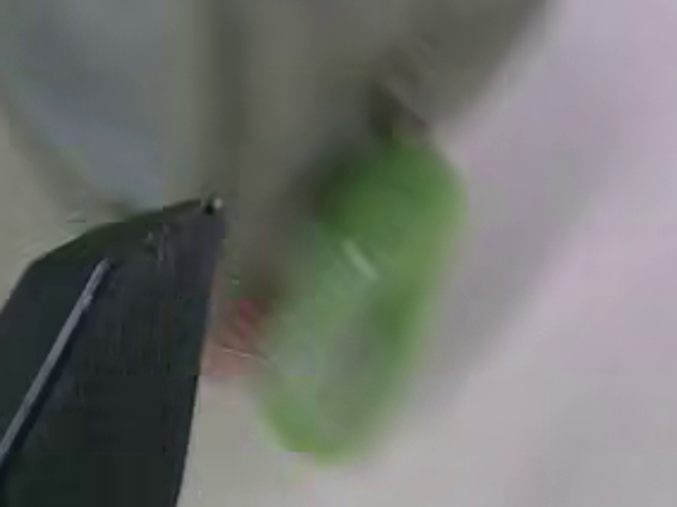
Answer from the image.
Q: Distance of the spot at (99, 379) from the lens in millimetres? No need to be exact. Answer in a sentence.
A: I'd estimate 73 mm.
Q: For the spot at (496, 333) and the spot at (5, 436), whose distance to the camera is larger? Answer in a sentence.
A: The spot at (496, 333) is further.
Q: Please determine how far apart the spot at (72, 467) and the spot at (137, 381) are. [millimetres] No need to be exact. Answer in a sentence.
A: My estimate is 12 mm.
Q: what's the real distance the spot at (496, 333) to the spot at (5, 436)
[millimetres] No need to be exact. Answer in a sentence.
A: I'd say 187 mm.
